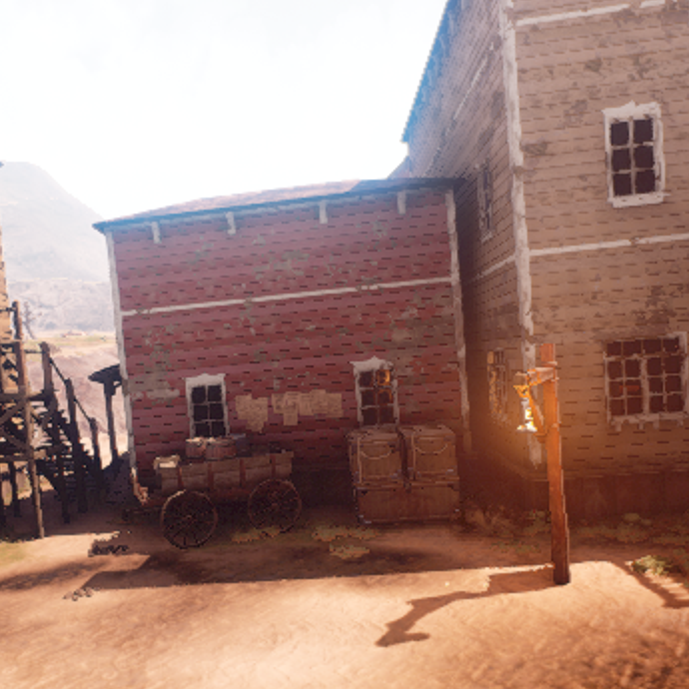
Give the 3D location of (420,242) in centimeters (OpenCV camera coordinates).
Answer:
(160, -223, 1519)

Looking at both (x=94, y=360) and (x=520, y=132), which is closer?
(x=520, y=132)

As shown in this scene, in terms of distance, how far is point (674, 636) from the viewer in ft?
24.7

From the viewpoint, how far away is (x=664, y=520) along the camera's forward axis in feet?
39.8

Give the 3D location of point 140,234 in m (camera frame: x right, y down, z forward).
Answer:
(-4.90, -2.57, 14.98)

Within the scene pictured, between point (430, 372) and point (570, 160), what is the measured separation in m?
5.15

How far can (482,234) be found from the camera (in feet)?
48.4

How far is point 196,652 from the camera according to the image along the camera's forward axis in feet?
24.4

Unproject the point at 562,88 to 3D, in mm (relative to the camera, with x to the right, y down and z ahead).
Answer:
(3688, -4397, 12408)

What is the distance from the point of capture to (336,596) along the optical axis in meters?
9.13

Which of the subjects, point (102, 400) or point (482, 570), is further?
point (102, 400)

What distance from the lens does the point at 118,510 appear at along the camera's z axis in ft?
52.2

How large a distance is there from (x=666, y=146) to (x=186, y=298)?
389 inches

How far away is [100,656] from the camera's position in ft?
24.3

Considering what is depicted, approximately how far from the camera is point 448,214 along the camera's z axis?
49.9 feet

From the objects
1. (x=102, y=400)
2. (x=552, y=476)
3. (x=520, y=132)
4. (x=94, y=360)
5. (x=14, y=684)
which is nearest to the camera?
(x=14, y=684)

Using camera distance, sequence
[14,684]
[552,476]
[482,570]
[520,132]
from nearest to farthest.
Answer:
[14,684]
[552,476]
[482,570]
[520,132]

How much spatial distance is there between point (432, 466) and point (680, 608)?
17.6ft

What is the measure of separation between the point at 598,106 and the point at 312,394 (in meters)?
7.80

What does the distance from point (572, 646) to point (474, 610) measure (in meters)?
1.39

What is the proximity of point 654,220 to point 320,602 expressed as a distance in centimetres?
886

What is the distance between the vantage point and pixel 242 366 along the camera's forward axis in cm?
1498

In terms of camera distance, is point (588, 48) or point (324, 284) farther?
point (324, 284)
